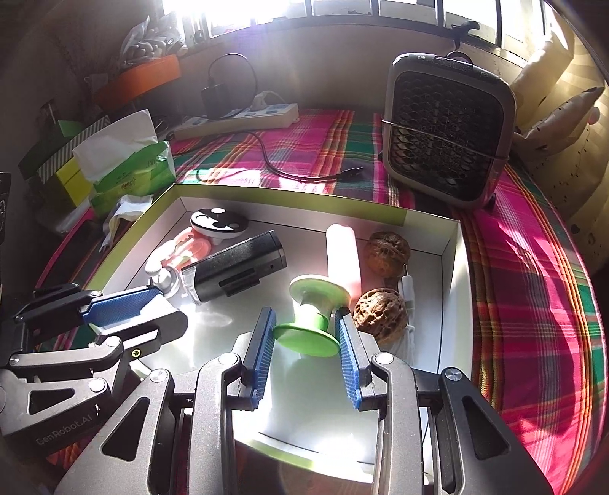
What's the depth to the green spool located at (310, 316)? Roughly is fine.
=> ~107mm.
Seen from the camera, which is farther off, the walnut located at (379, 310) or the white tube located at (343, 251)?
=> The white tube.
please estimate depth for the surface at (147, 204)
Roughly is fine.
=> ~217mm.
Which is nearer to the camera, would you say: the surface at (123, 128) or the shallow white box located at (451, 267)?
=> The shallow white box located at (451, 267).
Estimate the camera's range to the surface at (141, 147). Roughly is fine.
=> ~244mm.
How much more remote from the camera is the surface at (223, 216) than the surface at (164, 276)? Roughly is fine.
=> ~31mm.
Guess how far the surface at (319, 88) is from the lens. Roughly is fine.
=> ~417mm.
